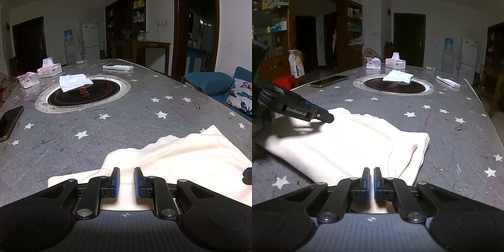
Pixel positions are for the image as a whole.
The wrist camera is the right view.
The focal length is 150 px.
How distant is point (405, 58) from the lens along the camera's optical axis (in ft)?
14.948

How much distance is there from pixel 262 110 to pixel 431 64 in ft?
16.497

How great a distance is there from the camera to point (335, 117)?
0.903 feet

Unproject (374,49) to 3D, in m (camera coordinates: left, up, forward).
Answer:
(0.078, 2.239, 4.005)

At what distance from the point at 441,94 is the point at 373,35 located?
420.1cm

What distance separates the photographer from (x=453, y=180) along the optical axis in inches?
6.88

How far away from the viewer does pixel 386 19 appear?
12.350 feet

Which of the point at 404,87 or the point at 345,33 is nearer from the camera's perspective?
the point at 404,87

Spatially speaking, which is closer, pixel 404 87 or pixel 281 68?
pixel 404 87

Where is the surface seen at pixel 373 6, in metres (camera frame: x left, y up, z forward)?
(0.090, 3.468, 3.340)

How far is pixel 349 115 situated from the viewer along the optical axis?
27.3 cm

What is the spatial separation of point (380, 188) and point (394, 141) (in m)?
0.126

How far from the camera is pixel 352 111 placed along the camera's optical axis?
0.341 m

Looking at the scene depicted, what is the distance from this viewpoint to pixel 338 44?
11.585 ft

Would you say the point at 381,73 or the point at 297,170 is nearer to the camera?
the point at 297,170

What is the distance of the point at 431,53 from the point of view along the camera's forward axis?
4.212m

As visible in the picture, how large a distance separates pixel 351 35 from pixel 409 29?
1.944 m
